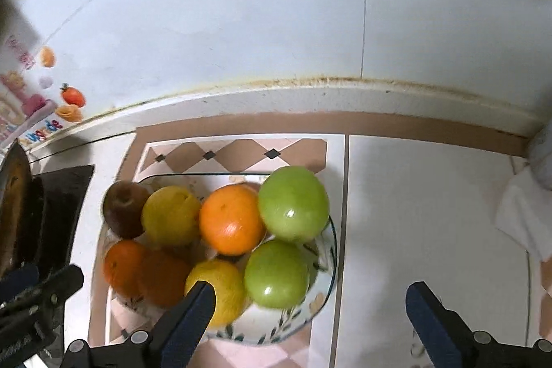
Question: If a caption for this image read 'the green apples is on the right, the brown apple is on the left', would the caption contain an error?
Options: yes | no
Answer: no

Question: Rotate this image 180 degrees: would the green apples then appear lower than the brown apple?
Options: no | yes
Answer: no

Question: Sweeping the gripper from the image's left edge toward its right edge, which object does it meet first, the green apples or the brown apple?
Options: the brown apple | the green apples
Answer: the brown apple

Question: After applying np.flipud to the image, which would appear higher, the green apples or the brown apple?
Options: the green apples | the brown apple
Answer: the green apples

